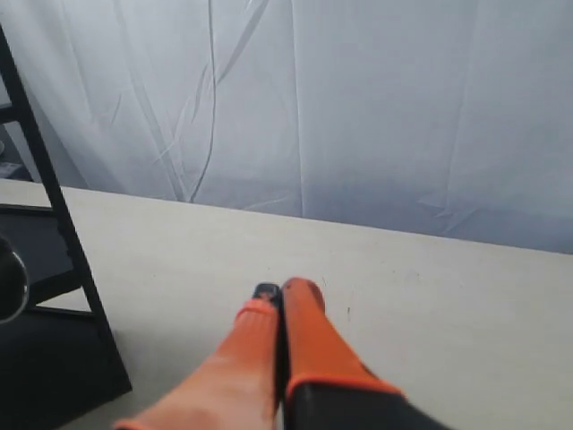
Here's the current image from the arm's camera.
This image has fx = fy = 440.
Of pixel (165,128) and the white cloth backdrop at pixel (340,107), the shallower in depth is the white cloth backdrop at pixel (340,107).
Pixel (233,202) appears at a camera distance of 87.7 cm.
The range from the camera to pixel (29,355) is 51.3 cm.
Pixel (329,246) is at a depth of 67.1 cm.
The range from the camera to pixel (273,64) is 69.0 cm.
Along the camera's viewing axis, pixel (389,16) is 59.9 cm out.
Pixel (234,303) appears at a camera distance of 58.3 cm.
